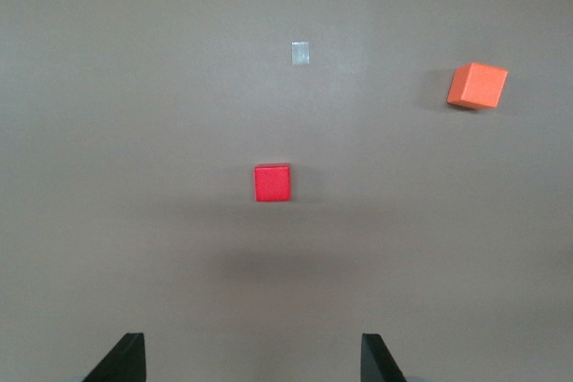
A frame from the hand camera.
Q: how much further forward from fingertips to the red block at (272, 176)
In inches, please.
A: Roughly 13.8 inches.
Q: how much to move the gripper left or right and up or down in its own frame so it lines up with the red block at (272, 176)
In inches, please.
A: Right: 0.1 inches, then up: 2.7 inches.
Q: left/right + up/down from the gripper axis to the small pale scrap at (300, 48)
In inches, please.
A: Right: 1.6 inches, then up: 9.8 inches.
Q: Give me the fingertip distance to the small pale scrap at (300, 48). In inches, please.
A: 17.7 inches.
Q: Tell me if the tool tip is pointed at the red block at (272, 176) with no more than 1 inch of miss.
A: No.
